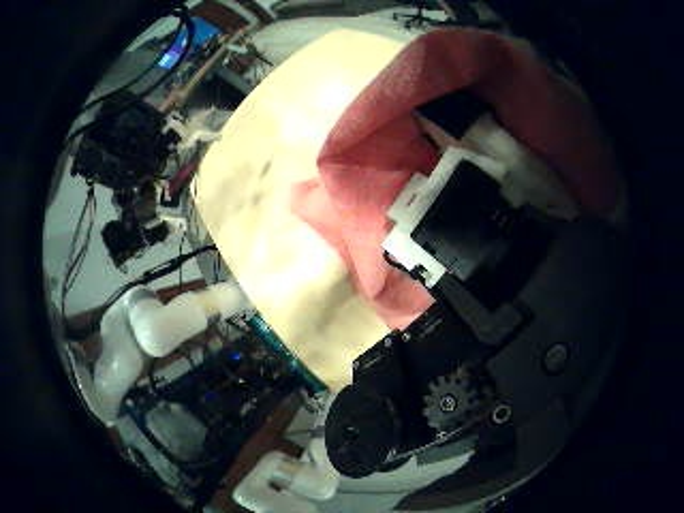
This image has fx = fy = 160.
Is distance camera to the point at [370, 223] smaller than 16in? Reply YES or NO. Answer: YES.
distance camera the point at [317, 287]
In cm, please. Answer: Approximately 30.9cm.
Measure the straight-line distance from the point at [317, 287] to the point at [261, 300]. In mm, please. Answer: I'd say 159mm.
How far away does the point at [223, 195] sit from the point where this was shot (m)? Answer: Roughly 0.367m from the viewpoint.
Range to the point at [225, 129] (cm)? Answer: The point at [225, 129] sits about 35.3cm away.
